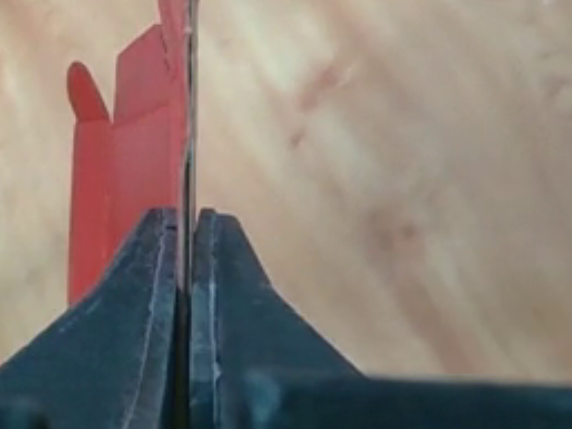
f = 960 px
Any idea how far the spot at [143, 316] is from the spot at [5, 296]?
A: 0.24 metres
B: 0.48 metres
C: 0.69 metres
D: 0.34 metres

B

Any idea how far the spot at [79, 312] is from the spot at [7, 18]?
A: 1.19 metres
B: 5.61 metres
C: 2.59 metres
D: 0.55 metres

D

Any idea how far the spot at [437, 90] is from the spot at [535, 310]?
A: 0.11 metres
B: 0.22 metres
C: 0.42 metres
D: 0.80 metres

A

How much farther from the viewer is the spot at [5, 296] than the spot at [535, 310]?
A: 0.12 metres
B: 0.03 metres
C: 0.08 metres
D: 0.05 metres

A

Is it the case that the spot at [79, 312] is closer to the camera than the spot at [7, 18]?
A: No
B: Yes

B

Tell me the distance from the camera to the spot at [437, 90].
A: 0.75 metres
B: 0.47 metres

B

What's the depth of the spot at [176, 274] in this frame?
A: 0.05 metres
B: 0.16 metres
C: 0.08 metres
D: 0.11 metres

D

